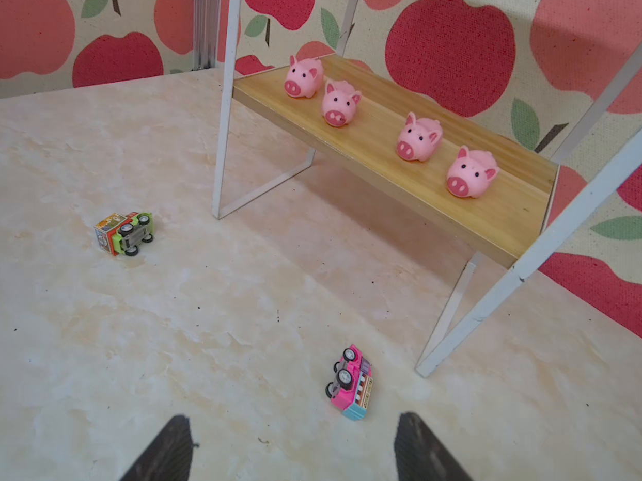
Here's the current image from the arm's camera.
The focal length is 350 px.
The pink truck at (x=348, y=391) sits 213 mm from the gripper's fingertips.
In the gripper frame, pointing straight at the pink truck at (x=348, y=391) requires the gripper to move down.
